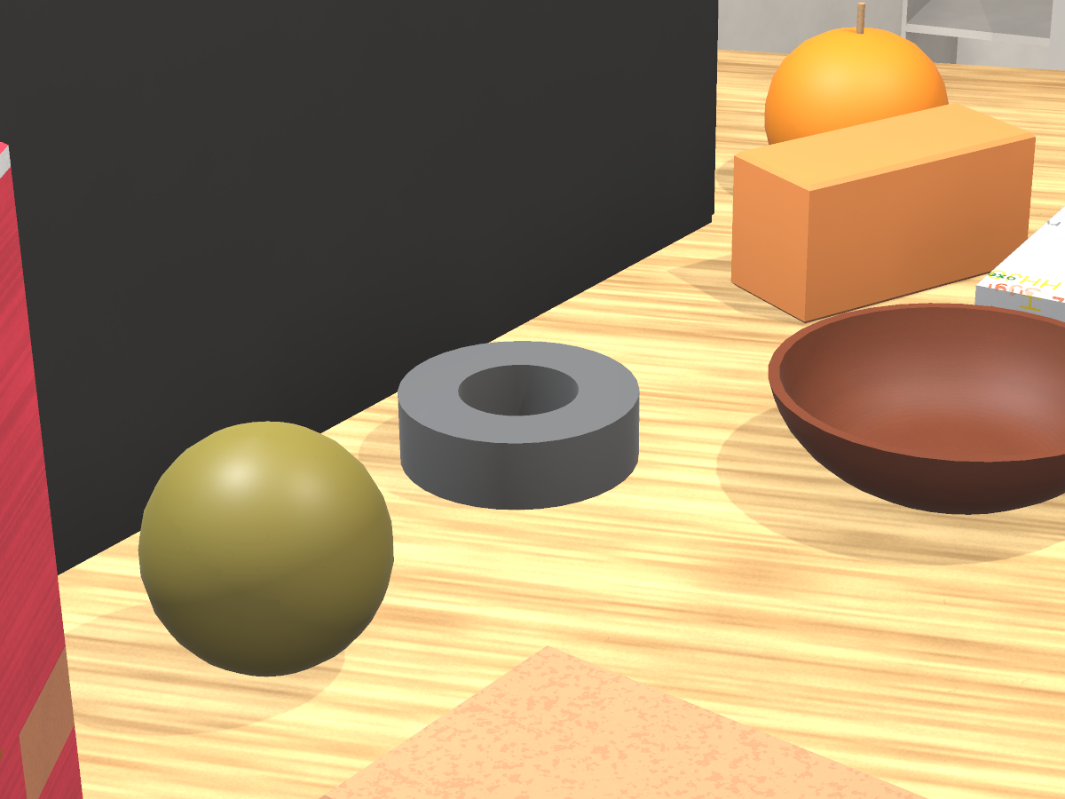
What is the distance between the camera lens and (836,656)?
0.536 m

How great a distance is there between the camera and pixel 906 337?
2.122 feet

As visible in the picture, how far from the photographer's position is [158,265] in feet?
1.891

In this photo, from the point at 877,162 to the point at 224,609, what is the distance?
0.946 feet

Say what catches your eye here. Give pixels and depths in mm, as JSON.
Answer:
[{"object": "ball", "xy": [266, 549], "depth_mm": 499}]

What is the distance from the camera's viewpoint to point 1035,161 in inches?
32.89

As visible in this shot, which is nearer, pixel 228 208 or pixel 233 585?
pixel 233 585

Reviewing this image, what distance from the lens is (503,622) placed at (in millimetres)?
552

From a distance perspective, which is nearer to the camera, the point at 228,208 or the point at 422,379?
the point at 228,208

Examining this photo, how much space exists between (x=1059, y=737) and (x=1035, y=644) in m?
0.038

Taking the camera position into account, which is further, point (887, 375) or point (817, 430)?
point (887, 375)

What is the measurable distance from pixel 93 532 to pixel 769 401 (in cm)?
19.4

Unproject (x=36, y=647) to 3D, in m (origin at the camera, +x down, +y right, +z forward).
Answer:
(0.042, -0.084, 0.401)

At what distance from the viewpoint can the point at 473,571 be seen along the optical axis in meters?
0.574

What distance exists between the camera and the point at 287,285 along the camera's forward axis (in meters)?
0.617

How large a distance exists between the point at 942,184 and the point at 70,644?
1.024 ft

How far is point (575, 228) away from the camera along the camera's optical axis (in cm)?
72.0

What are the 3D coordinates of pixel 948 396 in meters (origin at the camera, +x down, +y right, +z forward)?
(-0.001, 0.113, 0.643)
